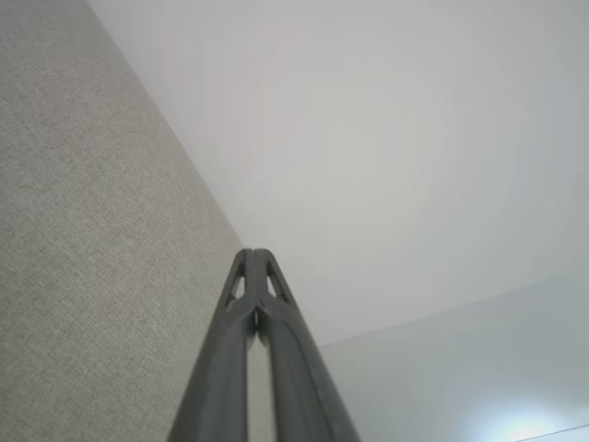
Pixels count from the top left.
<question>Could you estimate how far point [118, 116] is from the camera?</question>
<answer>28.8 centimeters</answer>
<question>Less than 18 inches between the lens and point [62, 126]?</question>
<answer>yes</answer>
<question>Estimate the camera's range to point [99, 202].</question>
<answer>21.9 centimeters</answer>
